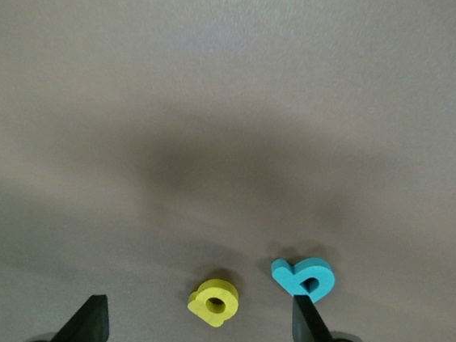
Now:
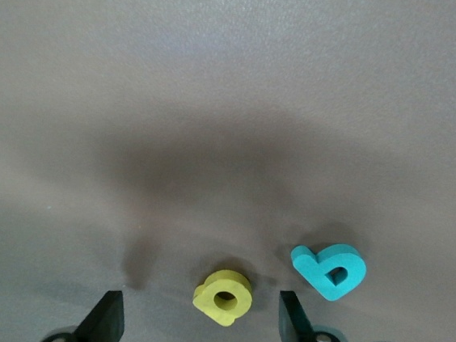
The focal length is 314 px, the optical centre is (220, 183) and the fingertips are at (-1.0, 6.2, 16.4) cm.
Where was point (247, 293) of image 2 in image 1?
[234, 299]
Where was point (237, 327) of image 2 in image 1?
[226, 328]
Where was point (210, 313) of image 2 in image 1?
[202, 315]
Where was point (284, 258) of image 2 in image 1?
[265, 269]
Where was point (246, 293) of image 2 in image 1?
[233, 299]
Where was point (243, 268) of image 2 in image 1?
[231, 277]
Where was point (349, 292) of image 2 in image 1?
[320, 299]
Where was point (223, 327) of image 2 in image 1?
[214, 327]
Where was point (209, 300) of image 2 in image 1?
[201, 305]
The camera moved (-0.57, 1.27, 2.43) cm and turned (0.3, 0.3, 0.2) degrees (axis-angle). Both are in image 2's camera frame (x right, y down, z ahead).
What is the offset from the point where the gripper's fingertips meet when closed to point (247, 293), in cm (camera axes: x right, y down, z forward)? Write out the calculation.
Same point in image 1: (234, 299)
Lens distortion: small
Corrected for the turn = (234, 299) rotated by (-0.3, -0.3, -0.2) degrees = (233, 301)
Shift in x = 233 - 247 = -14 px
Pixels from centre = 233 - 220 = 13 px
Depth = (focal length * move right - pixels from centre * move ahead) / shift = (314 * (-0.57) - 13 * 2.43) / (-14) = (-178.98 - 31.59) / (-14) = -210.57 / (-14) = 15.0 cm
Right of the camera = (x - centre x) * depth / focal length = (247 - 220) * 15.0 / 314 = 1.3 cm
Down from the camera = (y - centre y) * depth / focal length = (293 - 183) * 15.0 / 314 = 5.3 cm
Offset = (right, down, depth) - fingertips = (1.3, 5.3, 15.0) - (-1.0, 6.2, 16.4) = (2.3, -0.9, -1.4) cm
Between the fingers? maybe
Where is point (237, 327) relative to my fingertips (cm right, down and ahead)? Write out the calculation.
Same point in image 1: (226, 328)
Lens distortion: small
Corrected for the turn = (226, 328) rotated by (-0.3, -0.3, -0.2) degrees = (225, 330)
Shift in x = 225 - 237 = -12 px
Pixels from centre = 225 - 220 = 5 px
Depth = (focal length * move right - pixels from centre * move ahead) / shift = (314 * (-0.57) - 5 * 2.43) / (-12) = (-178.98 - 12.15) / (-12) = -191.13 / (-12) = 15.9 cm
Right of the camera = (x - centre x) * depth / focal length = (237 - 220) * 15.9 / 314 = 0.9 cm
Down from the camera = (y - centre y) * depth / focal length = (327 - 183) * 15.9 / 314 = 7.3 cm
Offset = (right, down, depth) - fingertips = (0.9, 7.3, 15.9) - (-1.0, 6.2, 16.4) = (1.9, 1.1, -0.5) cm
Between the fingers? maybe
